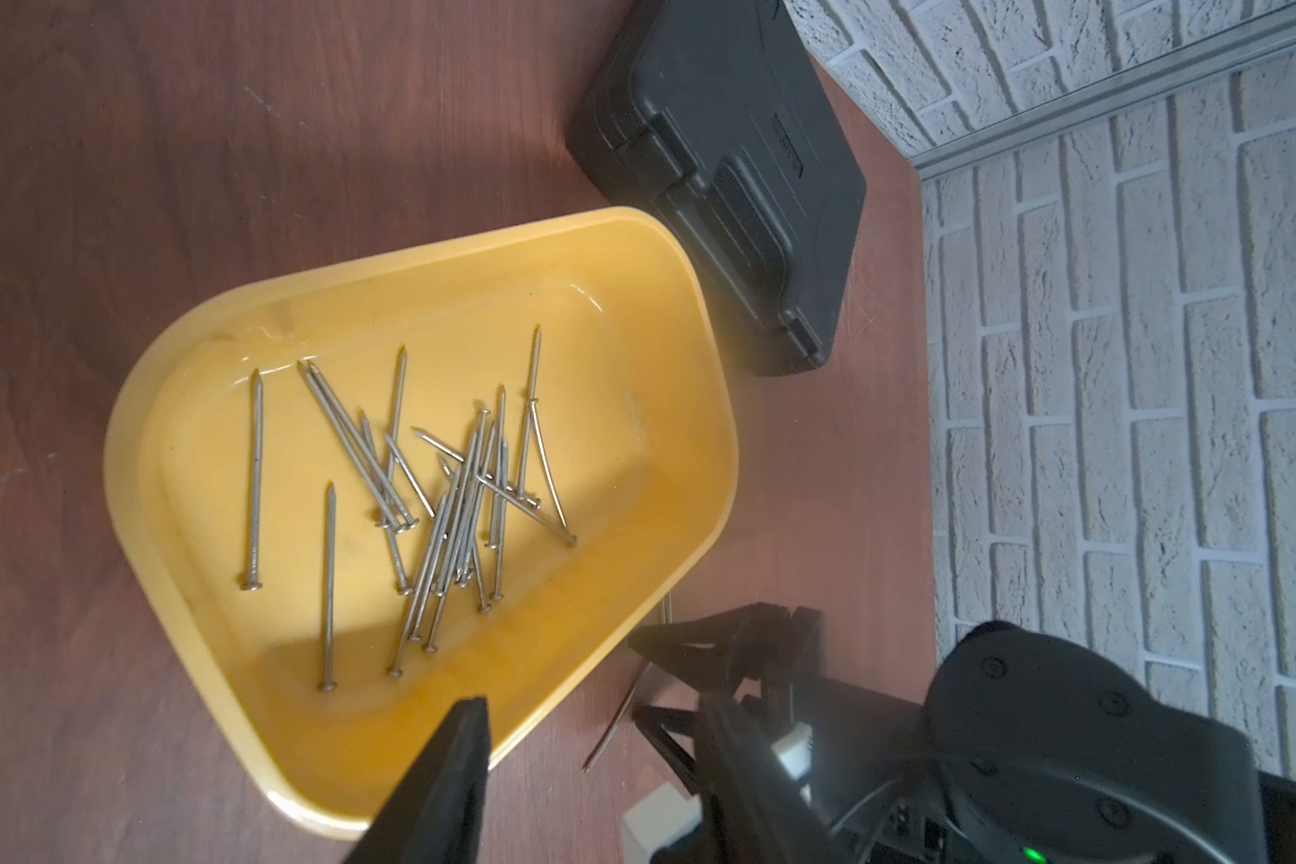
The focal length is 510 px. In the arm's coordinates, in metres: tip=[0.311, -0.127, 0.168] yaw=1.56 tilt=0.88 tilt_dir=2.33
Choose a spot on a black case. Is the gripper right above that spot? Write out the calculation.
Black case: pixel (707, 139)
Where the gripper would land: (350, 586)
Offset right in the image: about 0.156 m
Offset up in the image: about 0.215 m
Image right, in the arm's axes = (cos(yaw), sin(yaw)) = (cos(1.56), sin(1.56)) = (0.011, 1.000)
Image up, in the arm's axes = (-sin(yaw), cos(yaw)) = (-1.000, 0.011)
Move = offset right * image right + offset up * image up = 0.156 * (0.011, 1.000) + 0.215 * (-1.000, 0.011) = (-0.213, 0.158) m
New position = tip + move = (0.311, -0.127) + (-0.213, 0.158) = (0.098, 0.031) m
Distance to move = sqrt((-0.213)^2 + 0.158^2) = 0.265 m
Lined up (within 0.02 m)? 0.265 >= 0.02, so no
